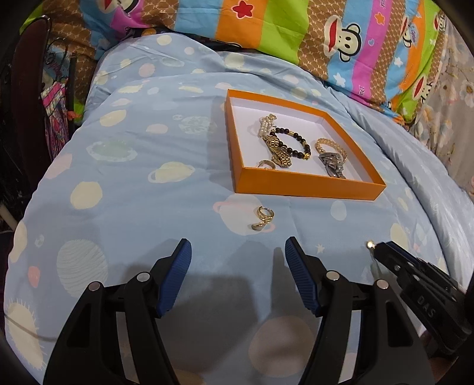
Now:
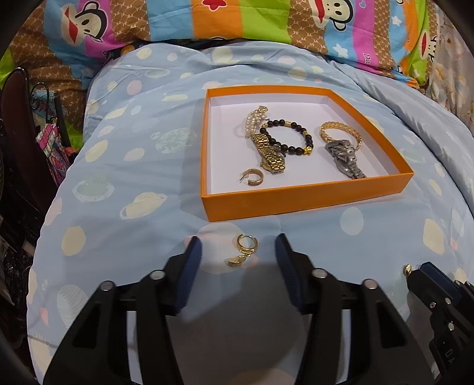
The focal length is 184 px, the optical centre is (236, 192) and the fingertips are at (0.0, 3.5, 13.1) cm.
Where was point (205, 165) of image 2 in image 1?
[236, 146]
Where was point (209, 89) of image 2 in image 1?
[229, 89]
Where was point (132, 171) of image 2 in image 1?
[156, 142]
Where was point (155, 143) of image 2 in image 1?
[178, 123]
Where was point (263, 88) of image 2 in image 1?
[274, 99]
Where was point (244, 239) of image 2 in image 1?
[263, 210]
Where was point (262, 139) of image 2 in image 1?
[273, 140]
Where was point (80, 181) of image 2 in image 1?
[96, 142]
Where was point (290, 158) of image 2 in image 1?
[293, 159]
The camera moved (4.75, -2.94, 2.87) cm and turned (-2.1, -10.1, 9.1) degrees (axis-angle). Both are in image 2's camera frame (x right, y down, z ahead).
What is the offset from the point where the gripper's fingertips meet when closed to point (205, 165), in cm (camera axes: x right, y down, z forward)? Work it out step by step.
Match in image 1: (236, 146)
Lens distortion: small
With the camera's turn undone = (236, 146) rotated by (2.1, 10.1, -9.1) degrees = (261, 136)
Shift in x = 261 − 205 = 56 px
Pixels from centre = 261 − 236 = 25 px
Depth = (focal length × move right − pixels from centre × move ahead) / shift = (184 × 4.75 − 25 × 2.87) / 56 = (874 − 71.75) / 56 = 802.25 / 56 = 14.3 cm
Right of the camera = (x − centre x) × depth / focal length = (205 − 236) × 14.3 / 184 = -2.4 cm
Down from the camera = (y − centre y) × depth / focal length = (165 − 192) × 14.3 / 184 = -2.1 cm
From the fingertips = (right, down, depth) − fingertips = (-2.4, -2.1, 14.3) − (0.0, 3.5, 13.1) = (-2.4, -5.6, 1.2) cm
Is that point where the fingertips would close? no
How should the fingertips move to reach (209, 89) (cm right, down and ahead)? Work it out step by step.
Match in image 1: (229, 89)
Lens distortion: large, but it mostly cancels out here
With the camera's turn undone = (229, 89) rotated by (2.1, 10.1, -9.1) degrees = (244, 80)
Shift in x = 244 − 209 = 35 px
Pixels from centre = 244 − 236 = 8 px
Depth = (focal length × move right − pixels from centre × move ahead) / shift = (184 × 4.75 − 8 × 2.87) / 35 = (874 − 22.96) / 35 = 851.04 / 35 = 24.3 cm
Right of the camera ≈ -4.2 cm
Down from the camera ≈ -15.5 cm
From the fingertips = (right, down, depth) − fingertips = (-4.2, -15.5, 24.3) − (0.0, 3.5, 13.1) = (-4.2, -19.0, 11.2) cm
Is that point where the fingertips would close? no
